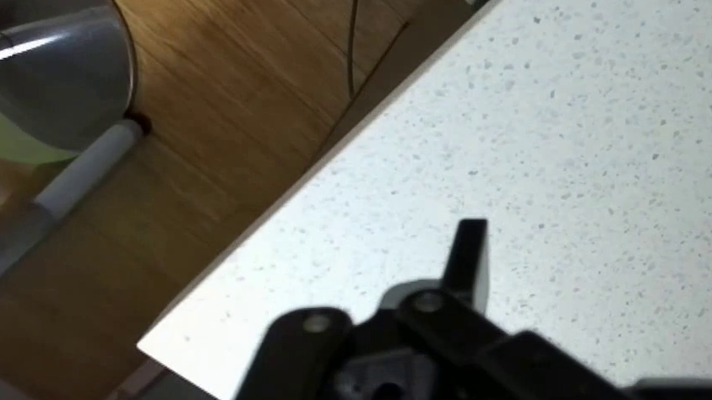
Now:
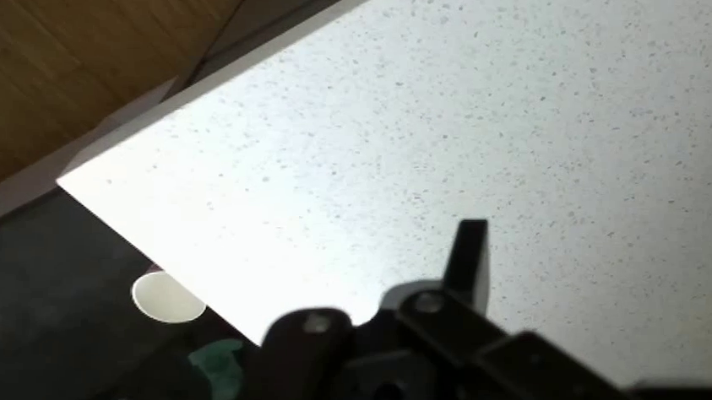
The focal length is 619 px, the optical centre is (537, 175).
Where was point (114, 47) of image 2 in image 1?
[264, 183]
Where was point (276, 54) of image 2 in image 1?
[326, 166]
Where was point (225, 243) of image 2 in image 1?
hidden
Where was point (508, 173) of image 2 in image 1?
[630, 258]
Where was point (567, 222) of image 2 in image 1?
out of view
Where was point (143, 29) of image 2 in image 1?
[285, 162]
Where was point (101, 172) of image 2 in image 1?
[177, 330]
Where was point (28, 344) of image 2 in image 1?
out of view
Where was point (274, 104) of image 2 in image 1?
[337, 223]
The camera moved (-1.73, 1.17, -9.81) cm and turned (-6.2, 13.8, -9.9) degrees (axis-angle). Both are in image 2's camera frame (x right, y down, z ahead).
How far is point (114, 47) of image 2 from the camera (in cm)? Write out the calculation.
Same point in image 1: (264, 183)
Lens distortion: small
With the camera's turn undone = (264, 183) rotated by (6.2, -13.8, 9.9) degrees = (67, 43)
Shift in x = 67 - 114 = -47 px
Pixels from centre = 67 - 537 = -470 px
Depth = (focal length * move right - pixels from centre * move ahead) / shift = (619 * (-1.73) - (-470) * (-9.81)) / (-47) = (-1070.87 - 4610.7) / (-47) = -5681.57 / (-47) = 120.9 cm
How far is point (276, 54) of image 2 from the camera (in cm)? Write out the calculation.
Same point in image 1: (326, 166)
Lens distortion: small
With the camera's turn undone = (326, 166) rotated by (6.2, -13.8, 9.9) degrees = (150, 38)
Shift in x = 150 - 276 = -126 px
Pixels from centre = 150 - 537 = -387 px
Depth = (focal length * move right - pixels from centre * move ahead) / shift = (619 * (-1.73) - (-387) * (-9.81)) / (-126) = (-1070.87 - 3796.47) / (-126) = -4867.34 / (-126) = 38.6 cm
